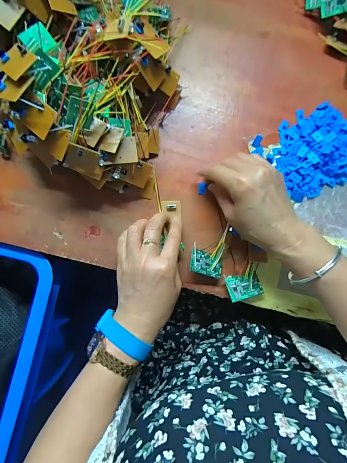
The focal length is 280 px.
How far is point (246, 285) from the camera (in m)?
0.35
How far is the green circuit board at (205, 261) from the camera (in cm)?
34.9
